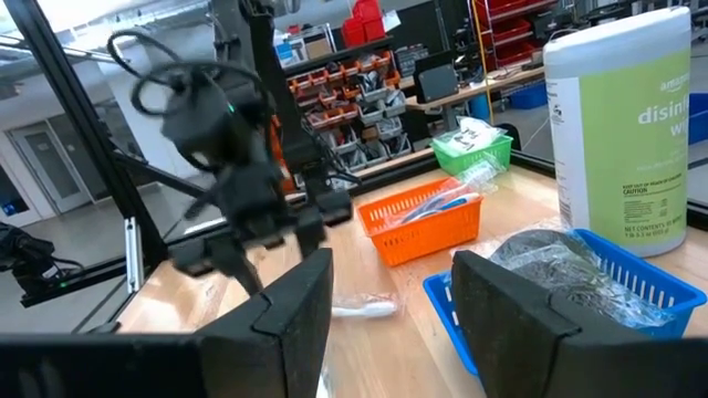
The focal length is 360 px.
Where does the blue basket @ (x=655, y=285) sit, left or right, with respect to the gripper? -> right
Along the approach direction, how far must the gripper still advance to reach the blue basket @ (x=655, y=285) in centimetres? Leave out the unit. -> 11.2
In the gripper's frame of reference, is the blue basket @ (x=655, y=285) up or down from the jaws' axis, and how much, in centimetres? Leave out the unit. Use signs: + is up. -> -8.4
